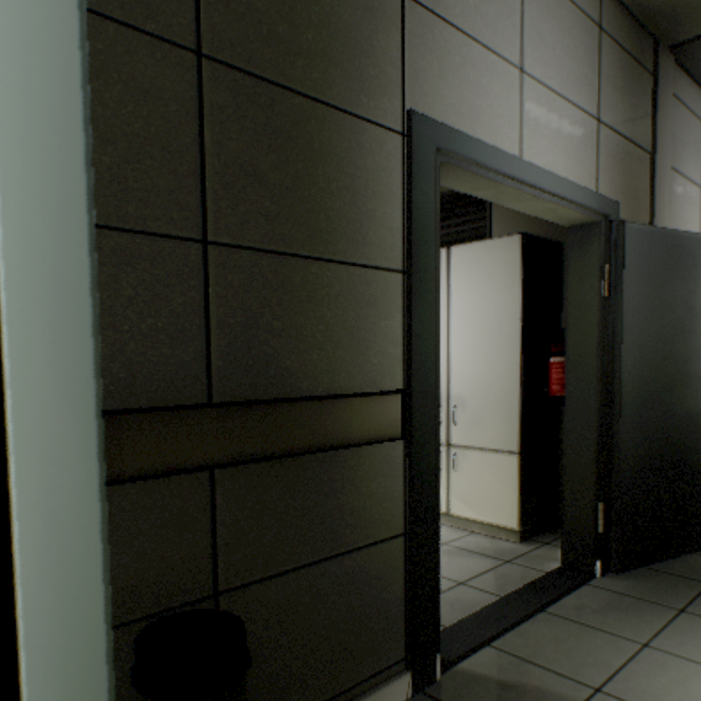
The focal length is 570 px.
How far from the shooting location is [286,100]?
1.77 m

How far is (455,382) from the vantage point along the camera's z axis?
4241mm

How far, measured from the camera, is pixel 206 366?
1.55 m

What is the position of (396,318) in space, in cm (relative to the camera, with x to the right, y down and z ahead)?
(17, -11, 209)

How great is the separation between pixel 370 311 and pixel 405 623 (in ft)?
3.93

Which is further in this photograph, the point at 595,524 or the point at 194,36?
the point at 595,524

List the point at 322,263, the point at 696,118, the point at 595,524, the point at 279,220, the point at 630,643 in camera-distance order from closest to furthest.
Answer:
the point at 279,220 < the point at 322,263 < the point at 630,643 < the point at 595,524 < the point at 696,118

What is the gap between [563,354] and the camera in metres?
3.52

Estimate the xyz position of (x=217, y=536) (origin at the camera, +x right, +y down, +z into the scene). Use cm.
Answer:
(-38, 53, 156)

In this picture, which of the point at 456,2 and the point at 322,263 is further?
the point at 456,2

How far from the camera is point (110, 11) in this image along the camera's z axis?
142 centimetres

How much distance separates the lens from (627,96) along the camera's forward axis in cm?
354

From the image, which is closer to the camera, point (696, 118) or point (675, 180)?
point (675, 180)

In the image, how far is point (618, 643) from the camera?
8.12 feet

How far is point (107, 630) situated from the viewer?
0.54 meters

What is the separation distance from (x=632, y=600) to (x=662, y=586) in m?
0.32

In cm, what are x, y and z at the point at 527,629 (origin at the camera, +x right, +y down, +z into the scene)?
(85, 134, 262)

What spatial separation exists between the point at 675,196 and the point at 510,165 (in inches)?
88.5

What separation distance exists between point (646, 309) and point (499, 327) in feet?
3.07

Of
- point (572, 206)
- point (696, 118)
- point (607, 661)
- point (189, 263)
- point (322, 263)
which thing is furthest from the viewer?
point (696, 118)

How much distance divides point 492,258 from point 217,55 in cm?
277

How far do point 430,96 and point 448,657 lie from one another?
2265 millimetres

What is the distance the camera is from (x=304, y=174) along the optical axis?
181 cm
